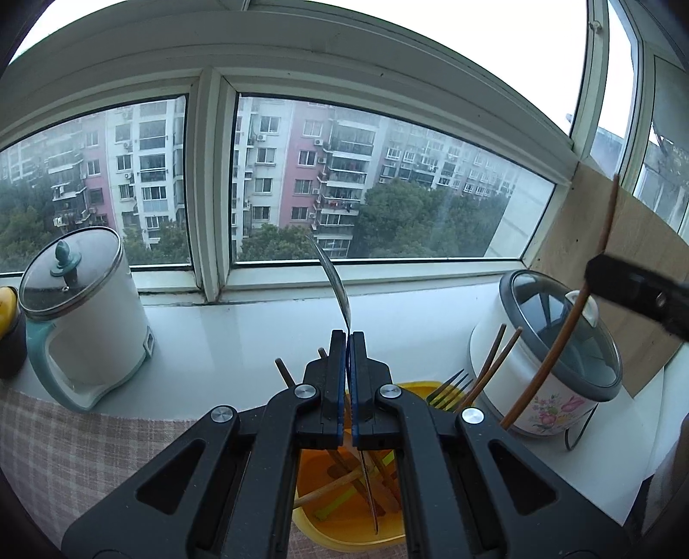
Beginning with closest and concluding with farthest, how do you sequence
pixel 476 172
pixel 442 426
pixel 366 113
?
pixel 442 426
pixel 366 113
pixel 476 172

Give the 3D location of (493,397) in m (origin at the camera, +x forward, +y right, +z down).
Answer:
(0.292, 0.201, 0.173)

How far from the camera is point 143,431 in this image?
19.4cm

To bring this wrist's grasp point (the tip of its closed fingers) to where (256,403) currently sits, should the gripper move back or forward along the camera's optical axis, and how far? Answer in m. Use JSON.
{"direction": "forward", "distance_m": 0.146}

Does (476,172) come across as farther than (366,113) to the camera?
Yes

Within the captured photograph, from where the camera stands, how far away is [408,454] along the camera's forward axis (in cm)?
5.4

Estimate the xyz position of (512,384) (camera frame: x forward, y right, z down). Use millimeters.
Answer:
(263, 209, 142)

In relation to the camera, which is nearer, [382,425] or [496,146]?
[382,425]

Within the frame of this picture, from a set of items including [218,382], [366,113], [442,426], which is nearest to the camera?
[442,426]

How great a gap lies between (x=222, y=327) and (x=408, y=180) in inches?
15.66

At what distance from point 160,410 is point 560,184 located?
1004 millimetres

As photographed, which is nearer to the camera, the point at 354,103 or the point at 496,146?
the point at 354,103

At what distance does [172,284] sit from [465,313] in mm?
554

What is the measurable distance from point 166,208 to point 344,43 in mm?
345

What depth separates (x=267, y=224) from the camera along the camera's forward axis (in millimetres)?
419

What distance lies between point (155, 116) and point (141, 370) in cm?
34.6

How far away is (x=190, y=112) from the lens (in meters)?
0.237

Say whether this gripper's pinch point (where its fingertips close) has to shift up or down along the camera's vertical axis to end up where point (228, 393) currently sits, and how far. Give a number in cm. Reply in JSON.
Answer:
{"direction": "down", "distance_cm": 11.4}

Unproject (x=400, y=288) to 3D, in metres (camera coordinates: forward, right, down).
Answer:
(0.527, 0.110, 0.034)

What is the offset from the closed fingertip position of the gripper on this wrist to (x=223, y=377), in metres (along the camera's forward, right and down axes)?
(0.162, -0.154, 0.100)

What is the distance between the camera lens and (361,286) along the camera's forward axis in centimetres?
50.5

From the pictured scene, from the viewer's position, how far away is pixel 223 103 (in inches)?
9.83

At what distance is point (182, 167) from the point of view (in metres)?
0.311

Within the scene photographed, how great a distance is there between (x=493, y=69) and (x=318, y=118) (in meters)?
0.381

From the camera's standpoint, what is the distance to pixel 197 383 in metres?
0.274

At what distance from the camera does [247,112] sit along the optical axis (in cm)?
29.7

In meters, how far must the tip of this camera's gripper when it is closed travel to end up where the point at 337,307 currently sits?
0.318
